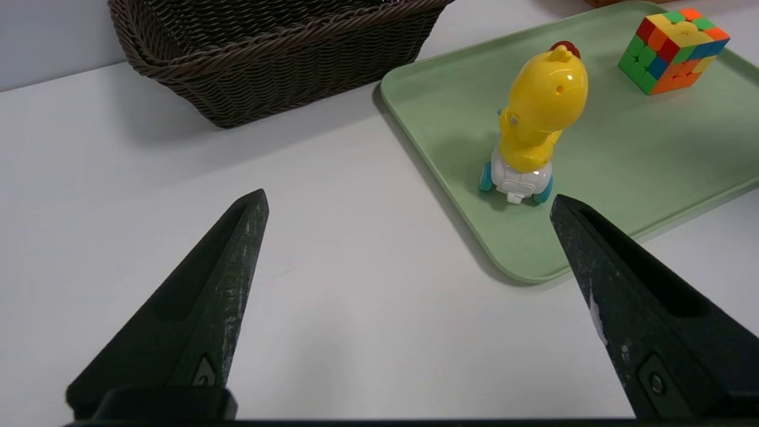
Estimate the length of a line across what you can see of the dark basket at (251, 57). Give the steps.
True span ≈ 25.4 cm
Edges: (130, 63), (405, 63)
Span in pixels = 405 - 130 = 275 px
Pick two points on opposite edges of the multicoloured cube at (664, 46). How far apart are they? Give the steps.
True span ≈ 7.9 cm
Edges: (638, 27), (701, 74)
Span in pixels = √((701 - 638)² + (74 - 27)²) = 79 px
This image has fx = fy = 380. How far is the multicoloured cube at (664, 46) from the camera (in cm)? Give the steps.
Depth = focal length · true span / span in pixels = 380 · 7.9 / 79 = 38.0 cm
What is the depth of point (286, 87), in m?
0.361
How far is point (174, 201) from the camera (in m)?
0.334
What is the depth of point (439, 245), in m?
0.307
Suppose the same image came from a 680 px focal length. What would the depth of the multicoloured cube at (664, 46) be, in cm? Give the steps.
Depth = focal length · true span / span in pixels = 680 · 7.9 / 79 = 68.0 cm
